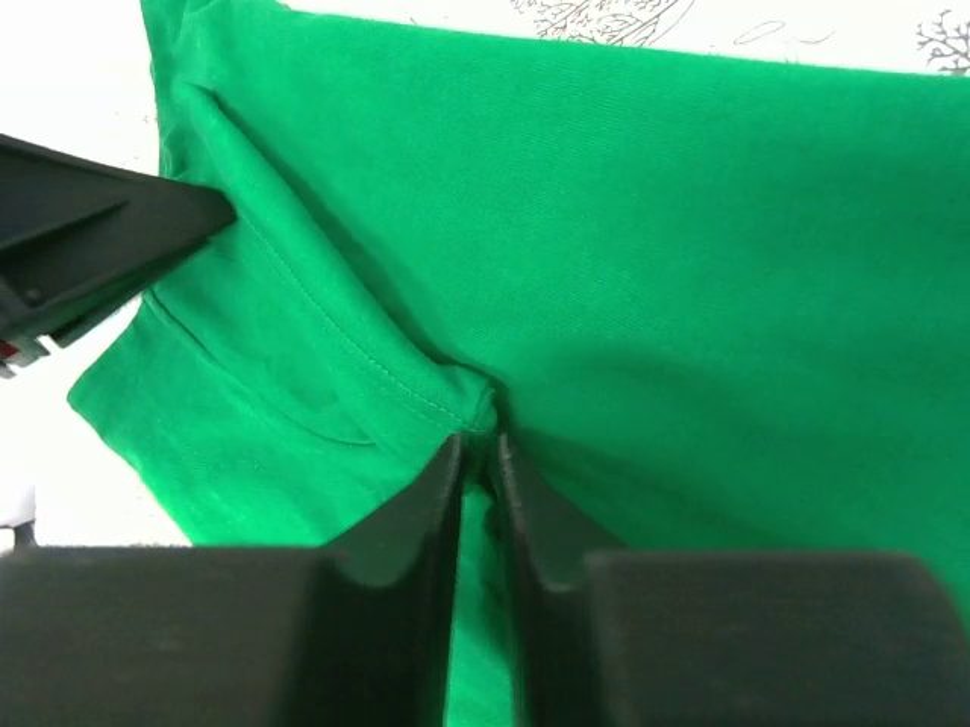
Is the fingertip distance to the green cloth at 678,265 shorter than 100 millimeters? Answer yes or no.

yes

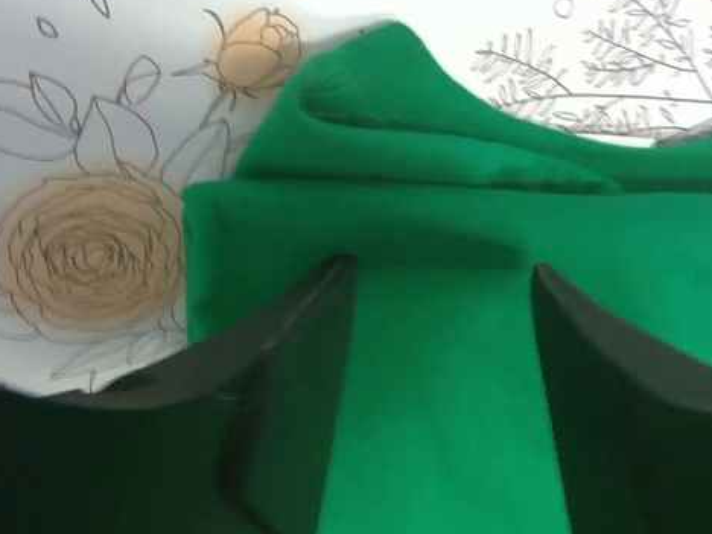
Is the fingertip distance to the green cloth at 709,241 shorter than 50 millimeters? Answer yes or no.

no

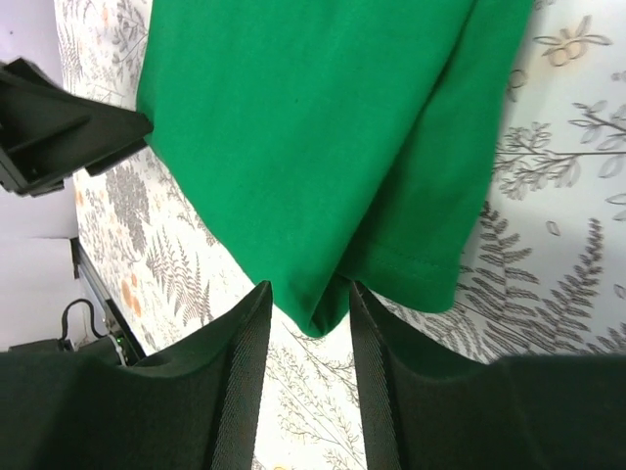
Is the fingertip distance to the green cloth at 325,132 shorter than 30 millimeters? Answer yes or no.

no

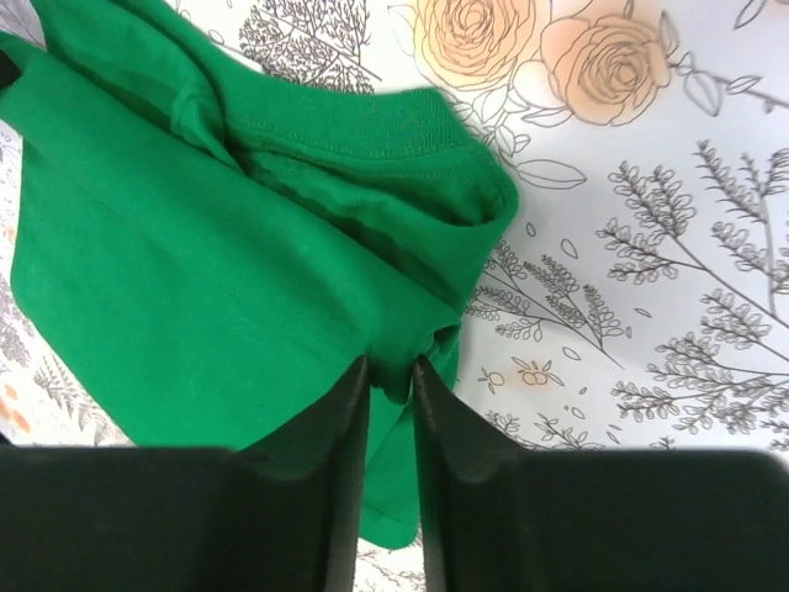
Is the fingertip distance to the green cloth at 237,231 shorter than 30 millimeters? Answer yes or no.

no

